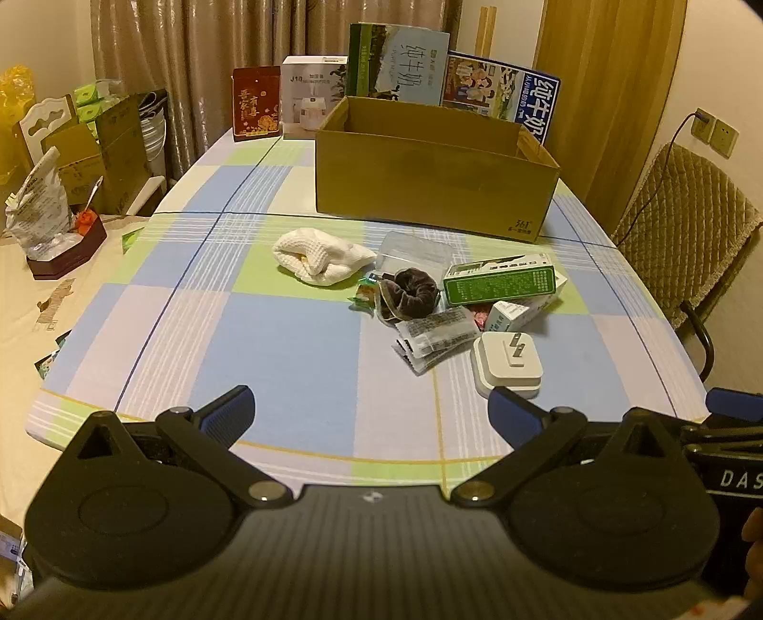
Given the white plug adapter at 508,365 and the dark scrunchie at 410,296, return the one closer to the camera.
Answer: white plug adapter
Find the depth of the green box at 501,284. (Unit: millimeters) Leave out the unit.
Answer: 338
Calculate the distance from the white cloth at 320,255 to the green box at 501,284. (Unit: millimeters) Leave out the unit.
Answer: 187
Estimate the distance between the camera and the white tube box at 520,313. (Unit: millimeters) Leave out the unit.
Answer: 331
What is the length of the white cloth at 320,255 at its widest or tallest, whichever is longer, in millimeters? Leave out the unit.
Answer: 94
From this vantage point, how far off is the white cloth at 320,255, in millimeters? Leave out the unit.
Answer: 362
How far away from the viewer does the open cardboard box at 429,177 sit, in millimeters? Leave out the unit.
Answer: 446
